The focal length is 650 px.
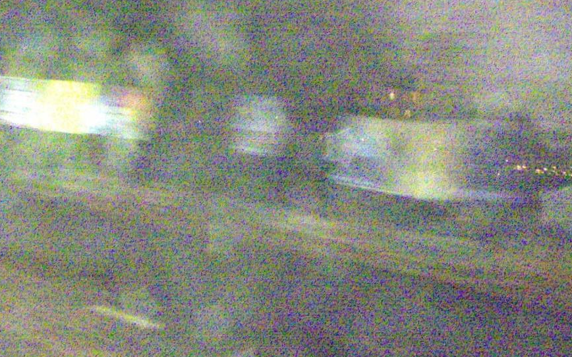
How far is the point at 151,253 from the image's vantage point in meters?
7.02

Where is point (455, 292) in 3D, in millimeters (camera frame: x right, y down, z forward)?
(1797, 1175, 7260)

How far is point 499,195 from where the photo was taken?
767 cm

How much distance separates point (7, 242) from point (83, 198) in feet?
10.7

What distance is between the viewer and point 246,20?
313 cm

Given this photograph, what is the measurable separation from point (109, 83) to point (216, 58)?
25.2ft

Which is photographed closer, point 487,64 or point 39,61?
point 487,64

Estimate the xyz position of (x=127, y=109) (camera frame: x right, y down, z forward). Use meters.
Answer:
(-2.51, -1.05, 10.03)

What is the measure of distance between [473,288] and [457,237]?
0.85m

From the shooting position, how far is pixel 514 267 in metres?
7.54

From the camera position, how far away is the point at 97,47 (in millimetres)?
10249

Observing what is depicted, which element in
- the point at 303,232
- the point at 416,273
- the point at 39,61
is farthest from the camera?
the point at 39,61

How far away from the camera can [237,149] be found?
10.5 ft

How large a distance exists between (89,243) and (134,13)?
5282 mm

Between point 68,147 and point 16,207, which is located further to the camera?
point 68,147

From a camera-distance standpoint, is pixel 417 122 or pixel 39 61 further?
pixel 39 61

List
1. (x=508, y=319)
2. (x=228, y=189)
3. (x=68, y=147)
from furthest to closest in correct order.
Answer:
(x=68, y=147) > (x=508, y=319) > (x=228, y=189)

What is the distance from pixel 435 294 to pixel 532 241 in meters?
1.34

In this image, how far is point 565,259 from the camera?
737 centimetres

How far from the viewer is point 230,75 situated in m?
3.15

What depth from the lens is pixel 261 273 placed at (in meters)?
6.76

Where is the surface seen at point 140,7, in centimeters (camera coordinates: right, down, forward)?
(-253, -285, 1098)

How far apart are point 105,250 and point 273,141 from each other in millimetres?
2919
